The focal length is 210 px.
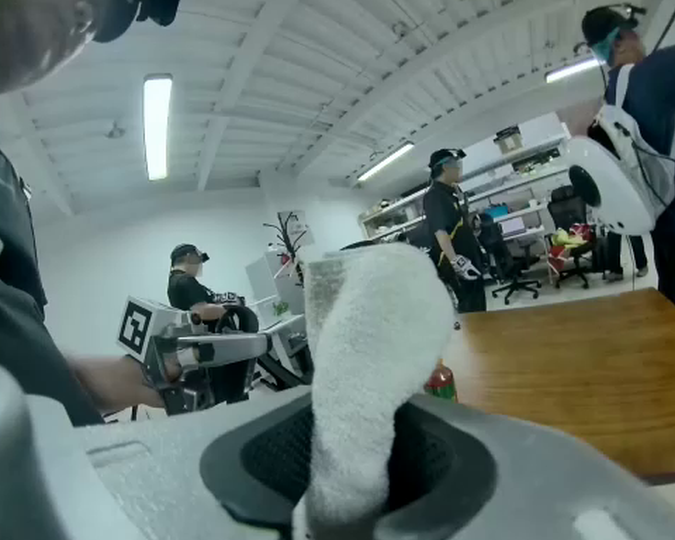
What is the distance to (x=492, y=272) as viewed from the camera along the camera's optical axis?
2271mm

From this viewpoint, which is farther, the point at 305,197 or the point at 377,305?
the point at 305,197

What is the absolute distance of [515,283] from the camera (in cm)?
219.6

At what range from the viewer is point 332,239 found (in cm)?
376.5

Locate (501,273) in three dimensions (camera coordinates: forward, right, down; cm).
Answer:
(211.5, 194.4, 2.3)

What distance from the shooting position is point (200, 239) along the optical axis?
2.564 meters

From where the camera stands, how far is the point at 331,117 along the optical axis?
2519mm

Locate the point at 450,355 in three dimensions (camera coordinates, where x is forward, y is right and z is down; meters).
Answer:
(0.530, 0.323, 0.243)

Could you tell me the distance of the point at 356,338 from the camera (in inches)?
2.96

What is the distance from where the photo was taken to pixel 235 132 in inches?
88.62

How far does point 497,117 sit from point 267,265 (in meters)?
4.335

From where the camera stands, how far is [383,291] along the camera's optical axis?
0.078 metres

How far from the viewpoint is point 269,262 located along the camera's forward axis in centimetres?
242.6

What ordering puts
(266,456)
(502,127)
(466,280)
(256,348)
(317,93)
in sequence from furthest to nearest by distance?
(502,127)
(317,93)
(466,280)
(256,348)
(266,456)

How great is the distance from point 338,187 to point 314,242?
1.565 meters

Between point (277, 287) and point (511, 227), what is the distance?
3220mm

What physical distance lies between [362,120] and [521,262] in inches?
107.47

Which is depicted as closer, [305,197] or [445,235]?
[445,235]

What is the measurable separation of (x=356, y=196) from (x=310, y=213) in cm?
143.7

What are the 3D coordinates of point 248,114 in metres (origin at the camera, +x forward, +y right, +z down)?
(1.842, -0.927, -1.586)

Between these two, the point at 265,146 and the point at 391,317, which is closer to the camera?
the point at 391,317

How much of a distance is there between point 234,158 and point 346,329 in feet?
11.135

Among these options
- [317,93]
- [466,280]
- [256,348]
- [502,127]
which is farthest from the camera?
[502,127]
